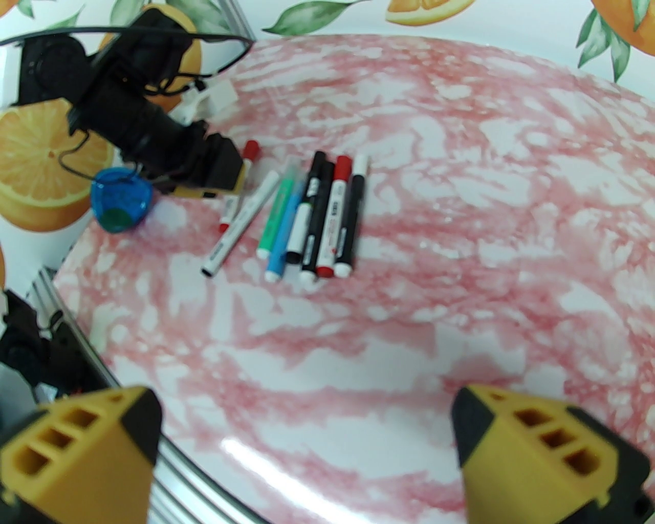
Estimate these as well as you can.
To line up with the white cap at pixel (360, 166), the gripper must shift right.
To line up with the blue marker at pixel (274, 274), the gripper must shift left.
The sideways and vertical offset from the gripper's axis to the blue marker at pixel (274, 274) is 3 centimetres left and 9 centimetres down.
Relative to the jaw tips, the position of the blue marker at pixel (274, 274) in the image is higher.
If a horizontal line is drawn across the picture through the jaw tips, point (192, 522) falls below it.
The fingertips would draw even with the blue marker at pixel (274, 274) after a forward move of 22 centimetres.
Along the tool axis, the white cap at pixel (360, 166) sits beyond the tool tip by 30 centimetres.
